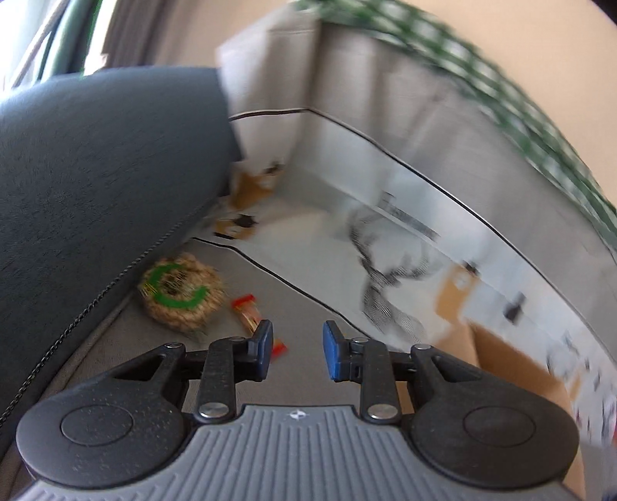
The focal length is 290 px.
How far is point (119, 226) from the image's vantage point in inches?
7.44

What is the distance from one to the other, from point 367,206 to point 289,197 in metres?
0.127

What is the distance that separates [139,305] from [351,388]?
236mm

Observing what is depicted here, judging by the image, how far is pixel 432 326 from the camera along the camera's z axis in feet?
1.435

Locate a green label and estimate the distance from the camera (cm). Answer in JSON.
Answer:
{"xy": [181, 293], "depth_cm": 24.6}

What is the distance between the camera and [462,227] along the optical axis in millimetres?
448

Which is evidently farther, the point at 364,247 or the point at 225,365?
the point at 364,247

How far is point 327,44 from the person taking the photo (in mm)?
354

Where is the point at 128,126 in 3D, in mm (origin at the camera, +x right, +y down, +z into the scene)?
(-130, -100, 172)

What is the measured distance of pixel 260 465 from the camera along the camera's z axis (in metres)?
0.045

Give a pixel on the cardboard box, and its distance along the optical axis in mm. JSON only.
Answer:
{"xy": [513, 366], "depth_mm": 265}

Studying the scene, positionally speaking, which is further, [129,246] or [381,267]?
[381,267]

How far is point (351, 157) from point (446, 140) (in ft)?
0.552

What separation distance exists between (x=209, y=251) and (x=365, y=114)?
0.302 m

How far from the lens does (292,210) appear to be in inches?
17.46

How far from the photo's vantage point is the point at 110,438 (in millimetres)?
43

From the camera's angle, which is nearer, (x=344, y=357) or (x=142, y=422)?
(x=142, y=422)

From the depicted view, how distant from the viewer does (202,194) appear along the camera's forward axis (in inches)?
12.91

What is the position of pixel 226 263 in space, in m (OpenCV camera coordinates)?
(-0.086, 0.006, 0.328)
